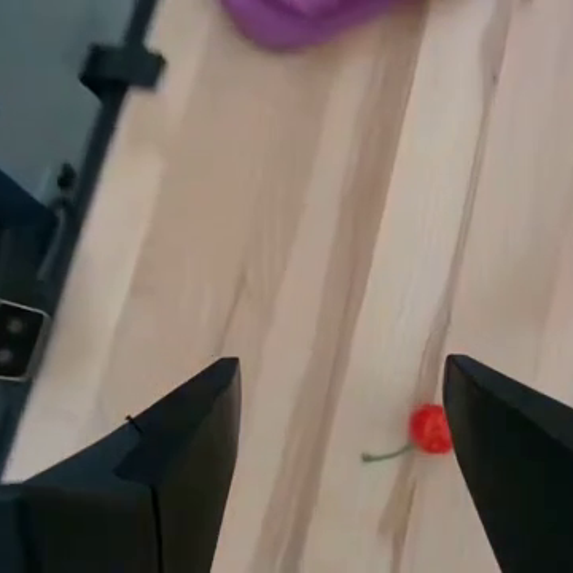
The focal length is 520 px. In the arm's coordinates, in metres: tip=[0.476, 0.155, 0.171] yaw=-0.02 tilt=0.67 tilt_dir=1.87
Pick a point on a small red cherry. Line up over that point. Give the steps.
Small red cherry: at (428, 422)
Spot straight below the gripper: (391, 410)
Offset right in the image ≈ 0.018 m
Offset up in the image ≈ -0.007 m
Image right, in the arm's axes = (cos(yaw), sin(yaw)) = (cos(-0.02), sin(-0.02)) = (1.000, -0.020)
Image up, in the arm's axes = (-sin(yaw), cos(yaw)) = (0.020, 1.000)
Move = offset right · image right + offset up · image up = 0.018 · (1.000, -0.020) + (-0.007) · (0.020, 1.000) = (0.018, -0.007) m
Target = tip + move = (0.476, 0.155) + (0.018, -0.007) = (0.494, 0.148) m
Distance to move = √(0.018² + (-0.007)²) = 0.019 m
Lined up before moving (within 0.02 m)? 0.019 < 0.02, so yes
